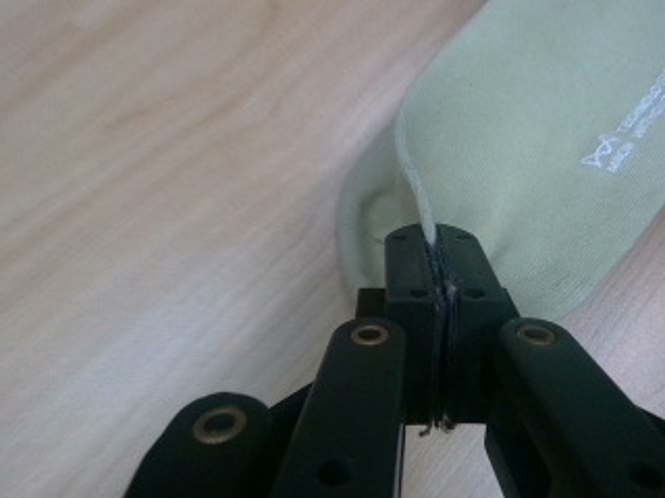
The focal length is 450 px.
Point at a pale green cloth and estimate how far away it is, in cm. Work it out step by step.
Location: (535, 150)
Edges: (449, 44), (660, 206)
Size in pixels = sqrt((660 - 449)^2 + (206 - 44)^2) = 266 px
Actual size ≈ 7.5 cm
Depth = focal length * actual size / size in pixels = 450 * 7.5 / 266 = 12.7 cm
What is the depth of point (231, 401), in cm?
6.3
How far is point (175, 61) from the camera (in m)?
0.206
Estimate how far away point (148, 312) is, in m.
0.168
